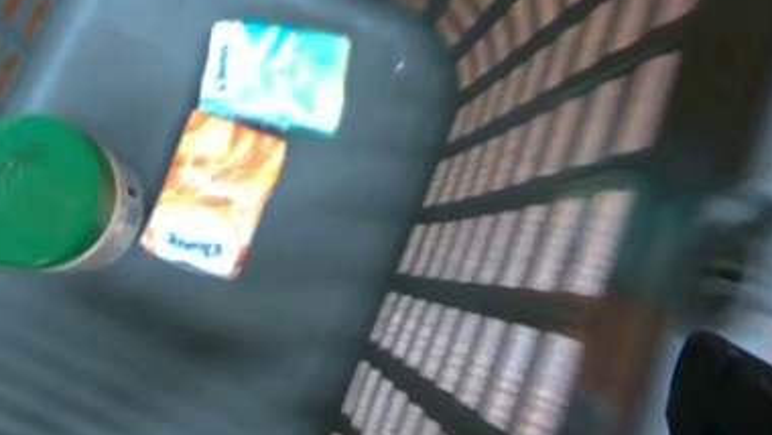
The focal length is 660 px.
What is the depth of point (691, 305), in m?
0.122
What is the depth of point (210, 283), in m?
0.356
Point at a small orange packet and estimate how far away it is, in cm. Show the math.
Position in the image: (226, 165)
Endpoints: (186, 266), (242, 124)
Size in pixels = √((242 − 186)² + (266 − 124)²) = 153 px
Real size ≈ 7.9 cm
Depth = focal length × real size / size in pixels = 660 × 7.9 / 153 = 34.1 cm
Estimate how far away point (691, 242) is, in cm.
12.9
